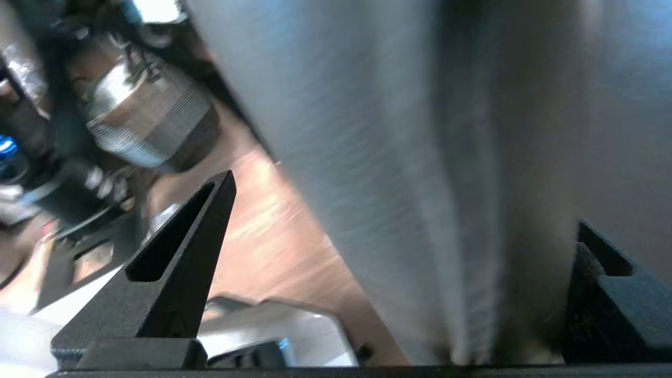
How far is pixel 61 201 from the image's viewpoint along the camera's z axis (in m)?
0.412

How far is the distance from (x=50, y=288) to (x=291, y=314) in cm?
33.0

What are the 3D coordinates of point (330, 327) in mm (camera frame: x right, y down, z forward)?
(-11, 225, 550)

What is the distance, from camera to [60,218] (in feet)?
1.393

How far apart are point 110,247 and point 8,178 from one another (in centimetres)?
12.9

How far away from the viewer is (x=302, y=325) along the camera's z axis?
0.558 meters

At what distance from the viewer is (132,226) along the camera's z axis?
1.431 feet

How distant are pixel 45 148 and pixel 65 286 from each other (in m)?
0.165

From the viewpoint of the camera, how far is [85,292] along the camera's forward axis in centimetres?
38.5

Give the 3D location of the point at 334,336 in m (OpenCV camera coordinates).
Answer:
(-0.005, 0.236, 0.542)

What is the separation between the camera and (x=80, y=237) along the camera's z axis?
1.425ft

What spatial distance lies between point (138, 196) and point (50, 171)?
0.103 m

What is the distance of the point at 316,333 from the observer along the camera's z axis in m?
0.550

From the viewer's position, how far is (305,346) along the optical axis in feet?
1.791

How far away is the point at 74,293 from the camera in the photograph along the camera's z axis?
0.381 meters

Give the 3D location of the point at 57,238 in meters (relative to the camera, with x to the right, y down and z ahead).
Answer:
(-0.371, 0.063, 0.440)
